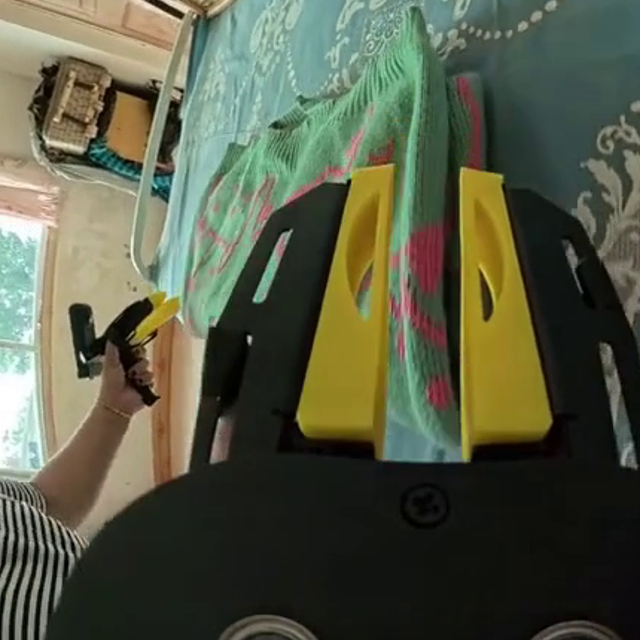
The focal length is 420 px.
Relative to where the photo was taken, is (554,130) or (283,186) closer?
(554,130)

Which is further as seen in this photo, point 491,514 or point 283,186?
point 283,186

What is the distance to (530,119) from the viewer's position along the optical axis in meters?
0.279

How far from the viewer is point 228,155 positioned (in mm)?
832

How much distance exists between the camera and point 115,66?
2.345 m

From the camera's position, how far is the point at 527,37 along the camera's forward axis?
0.887 ft

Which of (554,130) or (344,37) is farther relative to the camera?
(344,37)

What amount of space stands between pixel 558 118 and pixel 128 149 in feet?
10.409

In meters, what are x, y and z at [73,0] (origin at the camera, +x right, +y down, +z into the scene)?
(-1.488, -1.526, 1.664)

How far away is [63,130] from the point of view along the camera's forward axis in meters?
2.395

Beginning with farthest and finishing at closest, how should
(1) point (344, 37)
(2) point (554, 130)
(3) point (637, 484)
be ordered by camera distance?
(1) point (344, 37), (2) point (554, 130), (3) point (637, 484)

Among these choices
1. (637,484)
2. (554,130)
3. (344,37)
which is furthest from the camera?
(344,37)

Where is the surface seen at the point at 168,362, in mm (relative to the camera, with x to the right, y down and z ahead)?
(-1441, 454, 4031)

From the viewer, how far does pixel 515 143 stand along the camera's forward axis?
0.964 feet

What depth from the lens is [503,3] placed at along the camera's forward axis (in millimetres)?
286

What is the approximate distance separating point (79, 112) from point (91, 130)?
149 millimetres

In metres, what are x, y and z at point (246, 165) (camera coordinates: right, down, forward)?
(-0.145, -0.273, 0.737)

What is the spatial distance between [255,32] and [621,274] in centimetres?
100.6

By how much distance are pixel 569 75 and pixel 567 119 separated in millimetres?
39

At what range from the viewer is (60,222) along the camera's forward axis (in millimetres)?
3329

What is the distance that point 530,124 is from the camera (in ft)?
0.917

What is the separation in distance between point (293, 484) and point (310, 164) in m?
0.488

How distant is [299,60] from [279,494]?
75.8 centimetres
